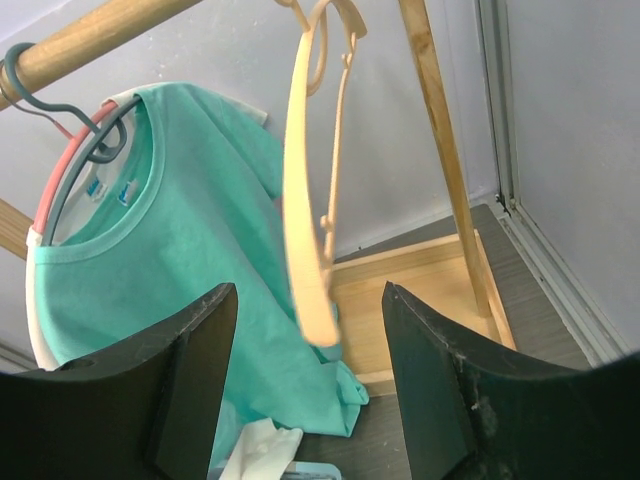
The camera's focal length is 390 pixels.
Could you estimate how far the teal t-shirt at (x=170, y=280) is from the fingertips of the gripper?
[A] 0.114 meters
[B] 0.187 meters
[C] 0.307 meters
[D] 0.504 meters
[C]

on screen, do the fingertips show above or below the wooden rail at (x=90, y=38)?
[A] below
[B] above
[A]

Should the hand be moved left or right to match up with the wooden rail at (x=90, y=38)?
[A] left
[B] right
[A]

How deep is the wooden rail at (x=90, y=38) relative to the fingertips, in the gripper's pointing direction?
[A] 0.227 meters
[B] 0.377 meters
[A]

